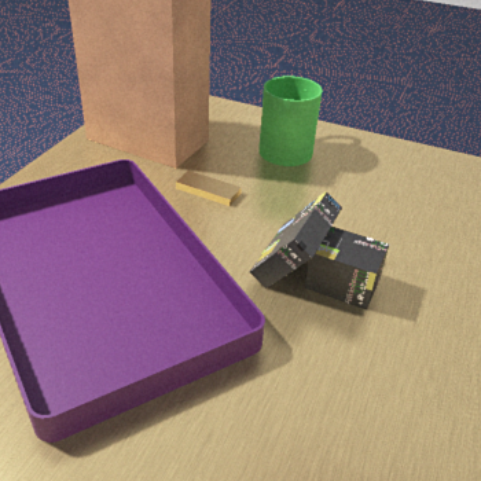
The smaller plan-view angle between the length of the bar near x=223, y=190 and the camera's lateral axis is 26 deg.
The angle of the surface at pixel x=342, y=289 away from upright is 0 deg.
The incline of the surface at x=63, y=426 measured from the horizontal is 90 deg.
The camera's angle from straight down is 51 deg.
